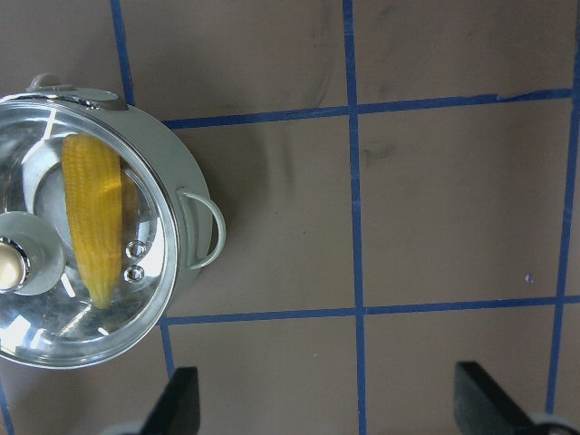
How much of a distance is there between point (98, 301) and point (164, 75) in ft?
0.816

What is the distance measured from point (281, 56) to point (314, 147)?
0.333ft

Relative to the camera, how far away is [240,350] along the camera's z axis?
0.530 m

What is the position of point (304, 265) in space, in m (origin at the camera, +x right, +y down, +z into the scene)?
(0.010, 0.061, 0.499)

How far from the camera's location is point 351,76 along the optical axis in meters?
0.445

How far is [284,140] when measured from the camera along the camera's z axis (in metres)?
0.465

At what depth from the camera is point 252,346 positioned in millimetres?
528

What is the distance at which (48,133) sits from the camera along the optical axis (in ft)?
1.251

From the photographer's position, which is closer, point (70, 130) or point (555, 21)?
point (70, 130)

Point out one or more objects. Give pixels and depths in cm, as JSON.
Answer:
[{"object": "pot", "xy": [178, 171], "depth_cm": 38.2}, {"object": "corn", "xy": [95, 217], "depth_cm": 39.7}]

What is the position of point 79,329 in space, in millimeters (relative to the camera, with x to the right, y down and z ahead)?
(-217, 115, 419)

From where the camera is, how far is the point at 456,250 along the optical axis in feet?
1.598

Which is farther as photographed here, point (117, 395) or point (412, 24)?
point (117, 395)

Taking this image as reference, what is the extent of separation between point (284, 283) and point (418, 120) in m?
0.241

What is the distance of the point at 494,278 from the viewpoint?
1.620 feet

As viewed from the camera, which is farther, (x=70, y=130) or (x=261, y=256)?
(x=261, y=256)

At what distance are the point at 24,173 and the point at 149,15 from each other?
20.8cm

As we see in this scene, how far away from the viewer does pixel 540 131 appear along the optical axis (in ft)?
1.481
